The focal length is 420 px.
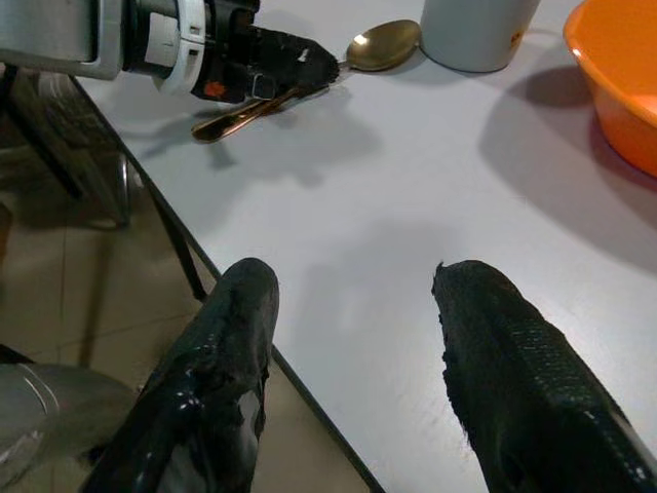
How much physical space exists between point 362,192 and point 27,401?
0.335m

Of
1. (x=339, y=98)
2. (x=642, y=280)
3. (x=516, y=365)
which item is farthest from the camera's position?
(x=339, y=98)

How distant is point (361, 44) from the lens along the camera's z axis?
32.2 centimetres

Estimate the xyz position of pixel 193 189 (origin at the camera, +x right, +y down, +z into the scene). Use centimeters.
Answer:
(-8.0, -3.1, 24.7)

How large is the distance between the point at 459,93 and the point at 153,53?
0.208 m

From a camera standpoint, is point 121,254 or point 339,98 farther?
point 121,254

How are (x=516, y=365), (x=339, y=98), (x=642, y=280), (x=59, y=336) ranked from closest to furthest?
(x=516, y=365) → (x=642, y=280) → (x=339, y=98) → (x=59, y=336)

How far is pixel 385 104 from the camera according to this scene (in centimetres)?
29.5

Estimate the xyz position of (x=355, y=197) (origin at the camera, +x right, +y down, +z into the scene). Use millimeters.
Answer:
(16, -26, 247)

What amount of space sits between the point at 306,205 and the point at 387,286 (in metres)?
0.068

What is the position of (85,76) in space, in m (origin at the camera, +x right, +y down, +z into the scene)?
(-0.115, -0.078, 0.196)

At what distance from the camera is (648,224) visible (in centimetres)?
23.7

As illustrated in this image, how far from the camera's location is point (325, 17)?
1.166ft

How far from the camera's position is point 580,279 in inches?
8.52

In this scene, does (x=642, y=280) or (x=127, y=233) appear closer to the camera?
(x=642, y=280)

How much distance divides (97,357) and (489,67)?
90.2 centimetres

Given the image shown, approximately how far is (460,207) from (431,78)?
0.125 m

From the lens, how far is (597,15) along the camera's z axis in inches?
10.64

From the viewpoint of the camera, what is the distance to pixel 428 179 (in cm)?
25.6

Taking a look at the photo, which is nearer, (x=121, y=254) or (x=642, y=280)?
(x=642, y=280)

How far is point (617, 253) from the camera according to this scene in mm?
226

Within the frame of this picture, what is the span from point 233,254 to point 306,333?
6.0 centimetres

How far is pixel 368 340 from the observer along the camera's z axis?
0.197 meters
